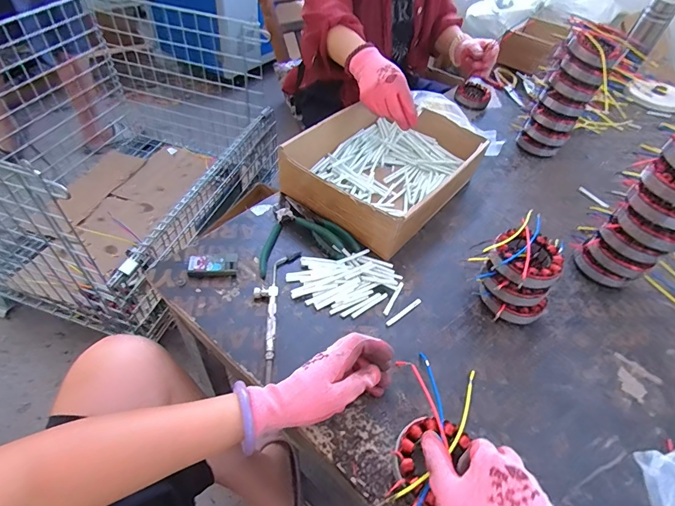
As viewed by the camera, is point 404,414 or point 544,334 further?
point 544,334

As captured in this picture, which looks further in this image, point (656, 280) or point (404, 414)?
point (656, 280)

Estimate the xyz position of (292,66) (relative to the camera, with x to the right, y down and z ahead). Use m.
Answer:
(-0.140, -0.571, 1.143)

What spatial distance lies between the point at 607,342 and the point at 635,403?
8.4 cm

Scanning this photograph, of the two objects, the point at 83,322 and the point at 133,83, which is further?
the point at 133,83

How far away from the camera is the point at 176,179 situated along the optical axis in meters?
1.298

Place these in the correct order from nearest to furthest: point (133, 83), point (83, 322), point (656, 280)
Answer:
point (656, 280) → point (83, 322) → point (133, 83)

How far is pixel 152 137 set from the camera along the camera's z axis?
1.438 m

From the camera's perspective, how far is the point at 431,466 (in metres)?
0.337

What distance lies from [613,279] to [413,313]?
0.325 metres

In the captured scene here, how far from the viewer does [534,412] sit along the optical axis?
0.457m

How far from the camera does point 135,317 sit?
86.4cm

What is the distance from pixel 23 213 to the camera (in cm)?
66.9

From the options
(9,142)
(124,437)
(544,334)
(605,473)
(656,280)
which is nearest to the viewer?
(124,437)

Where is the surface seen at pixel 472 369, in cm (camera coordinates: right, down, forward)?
(16.7, 14.5, 47.9)

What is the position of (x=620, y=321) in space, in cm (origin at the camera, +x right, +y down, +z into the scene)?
(40.7, 9.8, 56.2)

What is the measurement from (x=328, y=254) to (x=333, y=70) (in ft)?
1.389

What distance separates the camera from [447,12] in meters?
1.011

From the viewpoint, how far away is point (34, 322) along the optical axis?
42.02 inches

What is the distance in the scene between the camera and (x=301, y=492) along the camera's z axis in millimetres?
698

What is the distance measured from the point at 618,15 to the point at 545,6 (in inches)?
11.35

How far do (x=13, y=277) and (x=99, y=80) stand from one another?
27.61 inches

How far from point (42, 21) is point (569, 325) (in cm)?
143.2
